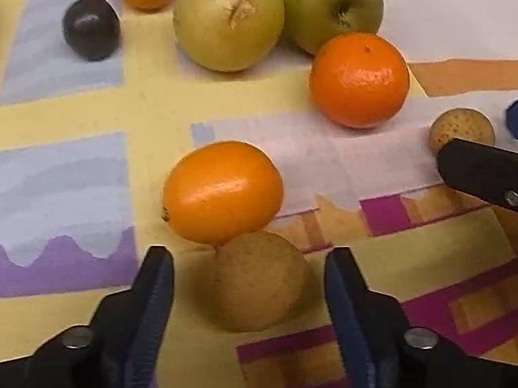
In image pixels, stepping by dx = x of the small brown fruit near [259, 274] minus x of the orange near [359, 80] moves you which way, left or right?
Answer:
Left.
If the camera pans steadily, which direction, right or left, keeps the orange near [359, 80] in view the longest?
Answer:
Right.
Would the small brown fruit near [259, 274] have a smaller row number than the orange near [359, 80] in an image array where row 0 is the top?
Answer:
No.
